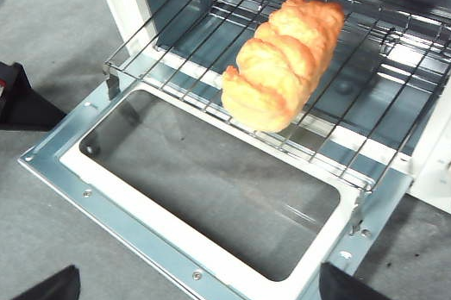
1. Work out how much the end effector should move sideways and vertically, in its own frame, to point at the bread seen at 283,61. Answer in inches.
2.2 inches right; 2.1 inches up
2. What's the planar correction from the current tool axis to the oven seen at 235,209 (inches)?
1.2 inches right; 2.8 inches down
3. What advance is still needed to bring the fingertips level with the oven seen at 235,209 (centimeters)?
20.4 centimeters
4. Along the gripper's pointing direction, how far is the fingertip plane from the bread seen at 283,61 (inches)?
6.8 inches
